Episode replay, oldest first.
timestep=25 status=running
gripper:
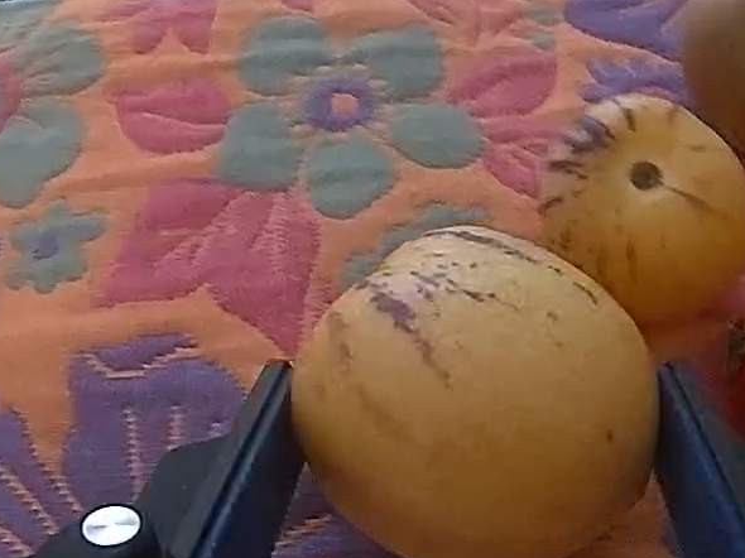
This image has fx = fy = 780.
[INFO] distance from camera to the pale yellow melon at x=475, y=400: 9 centimetres
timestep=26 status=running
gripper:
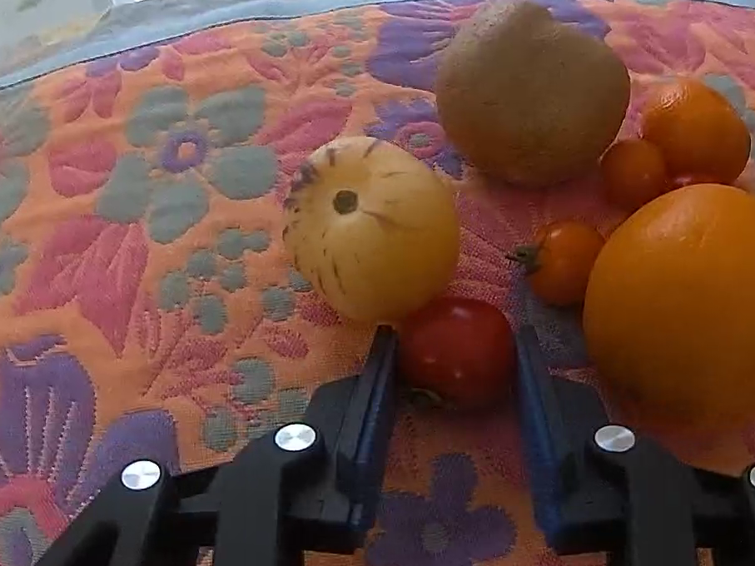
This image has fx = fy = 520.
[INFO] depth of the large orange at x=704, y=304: 9 centimetres
